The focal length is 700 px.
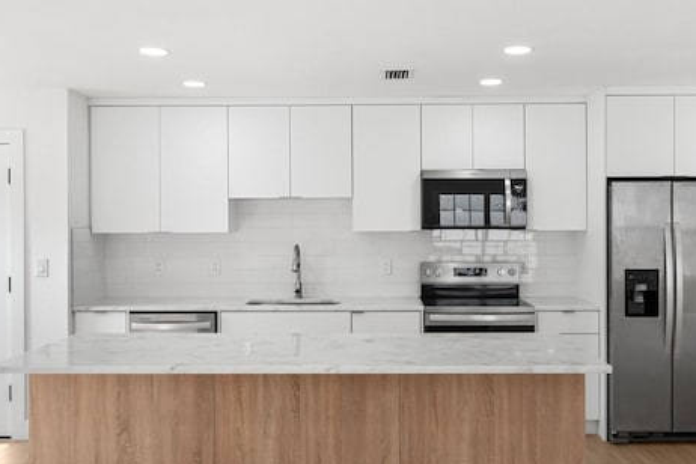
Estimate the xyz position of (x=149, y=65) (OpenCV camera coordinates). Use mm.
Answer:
(-1158, -976, 4145)

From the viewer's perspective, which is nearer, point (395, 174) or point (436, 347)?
point (436, 347)

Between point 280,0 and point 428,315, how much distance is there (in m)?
2.71

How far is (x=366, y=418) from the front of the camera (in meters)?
3.01

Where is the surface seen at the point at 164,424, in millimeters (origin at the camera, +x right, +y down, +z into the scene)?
(-783, 823, 3050)

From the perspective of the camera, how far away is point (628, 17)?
308 cm

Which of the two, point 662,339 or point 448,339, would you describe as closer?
point 448,339

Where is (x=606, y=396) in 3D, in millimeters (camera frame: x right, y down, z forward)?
(1792, 1144, 4795)

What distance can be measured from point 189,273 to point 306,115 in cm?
159

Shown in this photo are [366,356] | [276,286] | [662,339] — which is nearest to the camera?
[366,356]

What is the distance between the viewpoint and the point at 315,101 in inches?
204

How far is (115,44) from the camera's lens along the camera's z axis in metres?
3.66

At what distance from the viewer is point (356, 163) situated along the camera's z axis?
520cm

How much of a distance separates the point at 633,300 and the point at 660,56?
1.70 meters

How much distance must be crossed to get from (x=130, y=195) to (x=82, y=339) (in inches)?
76.7

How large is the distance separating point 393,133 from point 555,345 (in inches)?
94.7

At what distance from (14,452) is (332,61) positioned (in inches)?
131

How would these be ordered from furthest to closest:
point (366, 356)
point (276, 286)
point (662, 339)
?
point (276, 286)
point (662, 339)
point (366, 356)

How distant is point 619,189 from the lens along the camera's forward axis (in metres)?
4.71

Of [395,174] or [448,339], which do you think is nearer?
[448,339]

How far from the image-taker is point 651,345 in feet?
15.4

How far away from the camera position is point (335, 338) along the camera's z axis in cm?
347

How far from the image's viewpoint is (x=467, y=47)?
12.0ft
